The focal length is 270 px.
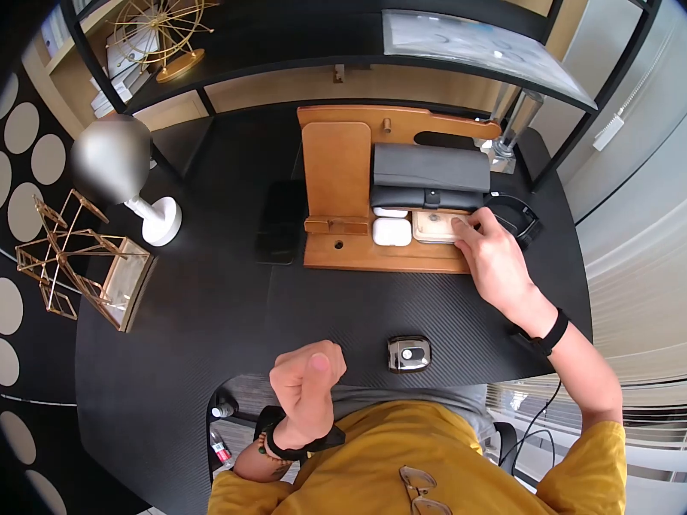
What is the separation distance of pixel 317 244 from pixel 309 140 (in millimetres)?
162

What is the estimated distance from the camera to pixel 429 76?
0.552 meters

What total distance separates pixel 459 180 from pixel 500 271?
5.14 inches

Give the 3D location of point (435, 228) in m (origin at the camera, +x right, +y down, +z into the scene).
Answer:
(0.135, -0.043, 0.374)

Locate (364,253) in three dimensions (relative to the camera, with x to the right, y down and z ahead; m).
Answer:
(0.033, -0.006, 0.405)

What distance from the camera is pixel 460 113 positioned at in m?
0.574

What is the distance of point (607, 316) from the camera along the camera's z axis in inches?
12.34

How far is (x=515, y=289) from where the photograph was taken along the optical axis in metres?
0.277

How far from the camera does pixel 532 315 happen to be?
26.6 centimetres

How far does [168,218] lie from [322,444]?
0.487m

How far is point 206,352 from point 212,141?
469 millimetres

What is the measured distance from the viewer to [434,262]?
39.7 cm

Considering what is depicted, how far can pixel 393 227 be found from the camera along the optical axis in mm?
396

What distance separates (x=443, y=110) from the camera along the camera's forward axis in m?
0.591

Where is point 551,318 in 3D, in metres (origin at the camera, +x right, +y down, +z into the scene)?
(0.265, 0.079, 0.257)

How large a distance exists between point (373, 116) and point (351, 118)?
0.093 ft

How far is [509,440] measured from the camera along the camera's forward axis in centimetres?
40.3

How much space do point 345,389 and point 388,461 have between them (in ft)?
0.930
